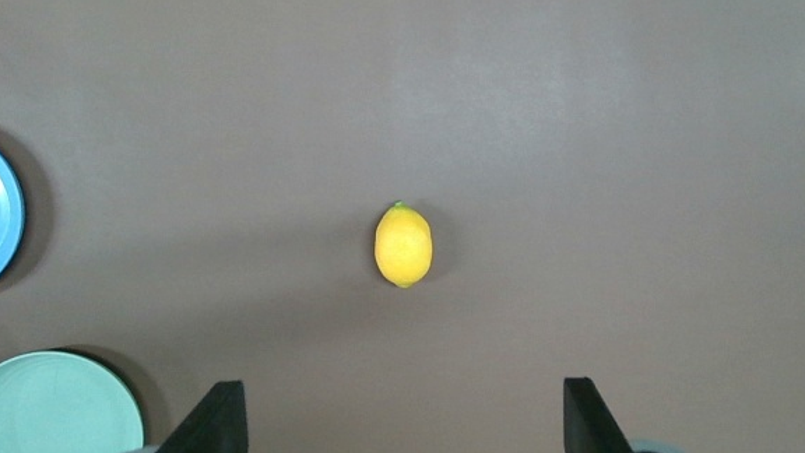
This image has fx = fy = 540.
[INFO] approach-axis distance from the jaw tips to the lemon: 0.399 m
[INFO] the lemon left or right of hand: Left
